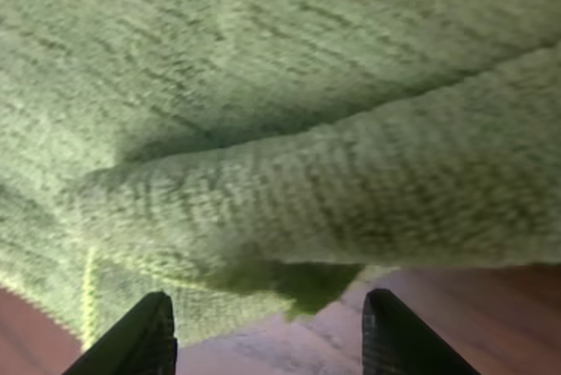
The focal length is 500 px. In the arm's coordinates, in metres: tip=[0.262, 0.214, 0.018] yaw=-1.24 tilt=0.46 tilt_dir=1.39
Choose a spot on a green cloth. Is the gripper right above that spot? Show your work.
Green cloth: at (210, 85)
Going straight down, the gripper lands at: (303, 276)
Offset right in the image ≈ -0.029 m
Offset up in the image ≈ 0.043 m
Image right, in the arm's axes = (cos(yaw), sin(yaw)) = (cos(-1.24), sin(-1.24)) = (0.325, -0.946)
Image up, in the arm's axes = (-sin(yaw), cos(yaw)) = (0.946, 0.325)
Move = offset right × image right + offset up × image up = -0.029 × (0.325, -0.946) + 0.043 × (0.946, 0.325) = (0.031, 0.041) m
New position = tip + move = (0.262, 0.214) + (0.031, 0.041) = (0.293, 0.255) m
Length of the move = √(0.031² + 0.041²) = 0.051 m
Lined up (within 0.02 m)? 0.051 ≥ 0.02, so no
